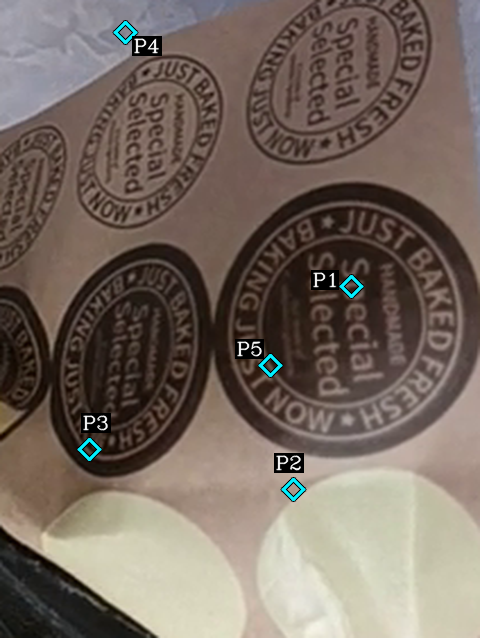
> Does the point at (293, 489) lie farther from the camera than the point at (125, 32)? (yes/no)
No
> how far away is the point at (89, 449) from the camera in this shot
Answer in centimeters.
The point at (89, 449) sits 8.8 cm from the camera.
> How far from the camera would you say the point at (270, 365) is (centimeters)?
From the lens, the point at (270, 365) is about 7.9 cm away.
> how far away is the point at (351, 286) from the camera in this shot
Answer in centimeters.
Looking through the camera, the point at (351, 286) is about 7.7 cm away.
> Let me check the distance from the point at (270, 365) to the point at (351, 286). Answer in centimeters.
The distance of the point at (270, 365) from the point at (351, 286) is about 1.1 cm.
